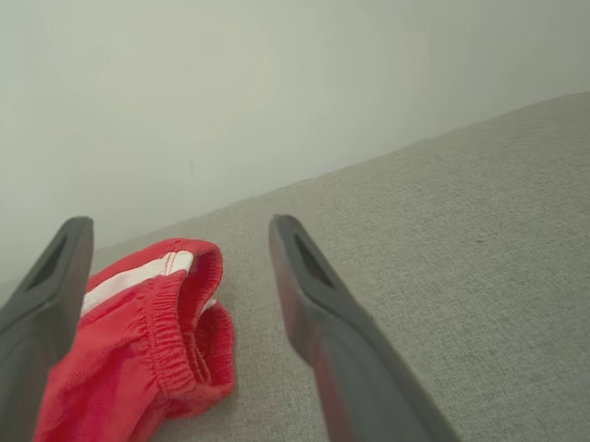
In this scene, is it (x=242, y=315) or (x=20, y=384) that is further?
(x=242, y=315)

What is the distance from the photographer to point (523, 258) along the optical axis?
11.29 inches

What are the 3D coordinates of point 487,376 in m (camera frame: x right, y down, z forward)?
(0.085, 0.070, 0.232)

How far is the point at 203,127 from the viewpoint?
0.56 meters

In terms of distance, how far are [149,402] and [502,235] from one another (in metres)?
0.23

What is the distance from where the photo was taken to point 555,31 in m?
0.57

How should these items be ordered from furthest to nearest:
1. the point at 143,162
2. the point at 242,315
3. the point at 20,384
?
1. the point at 143,162
2. the point at 242,315
3. the point at 20,384

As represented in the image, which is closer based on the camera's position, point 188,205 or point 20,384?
point 20,384

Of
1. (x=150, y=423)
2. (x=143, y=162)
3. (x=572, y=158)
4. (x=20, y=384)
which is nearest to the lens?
(x=20, y=384)

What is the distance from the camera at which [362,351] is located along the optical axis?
8.0cm

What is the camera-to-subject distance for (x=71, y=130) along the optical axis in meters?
0.54

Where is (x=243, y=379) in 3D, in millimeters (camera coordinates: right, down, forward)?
(-29, 88, 256)

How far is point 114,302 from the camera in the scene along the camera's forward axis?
0.24 metres

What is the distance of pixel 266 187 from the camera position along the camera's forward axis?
0.62 m

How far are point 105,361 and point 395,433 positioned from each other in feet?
0.57

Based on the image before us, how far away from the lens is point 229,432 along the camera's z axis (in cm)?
23.2

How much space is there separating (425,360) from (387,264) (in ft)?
0.25

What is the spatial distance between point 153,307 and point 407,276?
0.16 metres

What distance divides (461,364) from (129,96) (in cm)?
46.5

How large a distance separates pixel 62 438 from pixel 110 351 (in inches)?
1.84

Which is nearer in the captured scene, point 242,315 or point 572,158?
point 242,315

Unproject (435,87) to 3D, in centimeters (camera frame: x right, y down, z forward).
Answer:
(16.9, -16.6, 58.5)

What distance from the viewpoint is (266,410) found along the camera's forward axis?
238 millimetres
